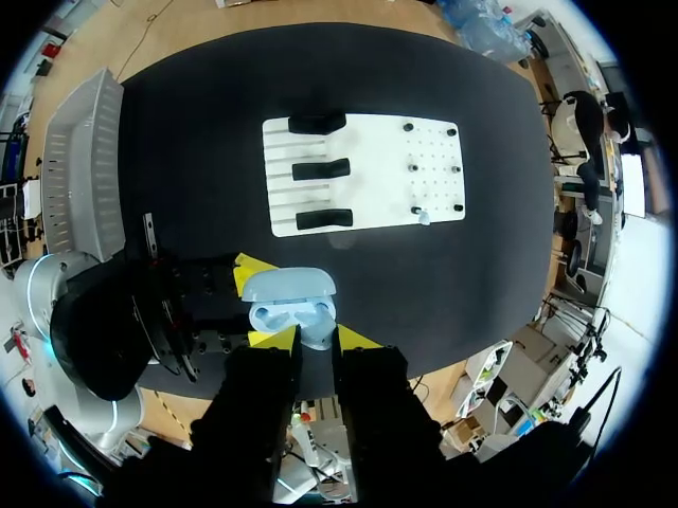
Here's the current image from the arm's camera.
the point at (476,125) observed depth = 11.2 inches
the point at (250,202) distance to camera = 11.0 inches
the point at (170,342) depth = 4.6 inches
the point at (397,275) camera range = 12.8 inches
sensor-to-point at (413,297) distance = 13.4 inches
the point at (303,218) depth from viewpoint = 10.3 inches
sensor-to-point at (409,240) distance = 12.4 inches
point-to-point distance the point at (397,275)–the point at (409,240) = 2.2 inches
